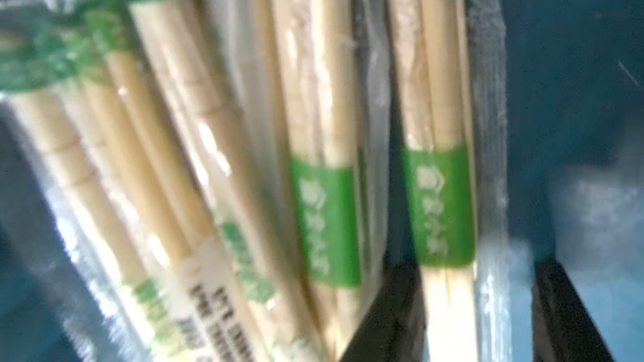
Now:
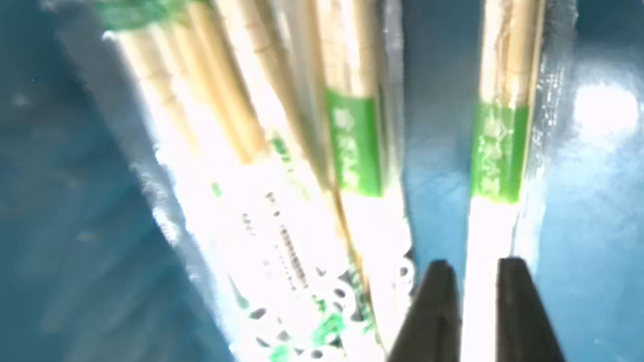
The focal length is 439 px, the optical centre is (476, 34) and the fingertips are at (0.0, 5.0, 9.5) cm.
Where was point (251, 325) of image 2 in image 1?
out of view
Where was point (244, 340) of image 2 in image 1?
out of view
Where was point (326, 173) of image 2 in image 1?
[292, 260]
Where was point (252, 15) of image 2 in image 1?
[196, 68]
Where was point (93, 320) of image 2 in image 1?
out of view
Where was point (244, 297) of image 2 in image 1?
out of view
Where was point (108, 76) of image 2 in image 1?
out of view
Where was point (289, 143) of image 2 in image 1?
[244, 228]
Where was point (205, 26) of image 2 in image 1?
[131, 84]
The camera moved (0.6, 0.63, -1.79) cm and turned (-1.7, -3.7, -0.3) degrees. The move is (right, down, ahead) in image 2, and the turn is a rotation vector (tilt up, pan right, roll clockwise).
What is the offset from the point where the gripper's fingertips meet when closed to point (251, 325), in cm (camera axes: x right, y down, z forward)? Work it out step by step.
Match in image 1: out of view, so can't triangulate
Depth ≈ 12.2 cm
Right of the camera ≈ -6.3 cm
Down from the camera ≈ 7.6 cm
From the fingertips = (right, down, depth) - fingertips = (-6.3, 7.6, 12.2) - (0.0, 5.0, 9.5) = (-6.3, 2.6, 2.7) cm
If I closed now, would that point be between the fingertips? no
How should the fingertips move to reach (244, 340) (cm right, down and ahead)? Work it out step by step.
Match in image 1: out of view, so can't triangulate
Depth ≈ 12.6 cm
Right of the camera ≈ -6.7 cm
Down from the camera ≈ 8.3 cm
From the fingertips = (right, down, depth) - fingertips = (-6.7, 8.3, 12.6) - (0.0, 5.0, 9.5) = (-6.7, 3.3, 3.1) cm
If I closed now, would that point be between the fingertips? no
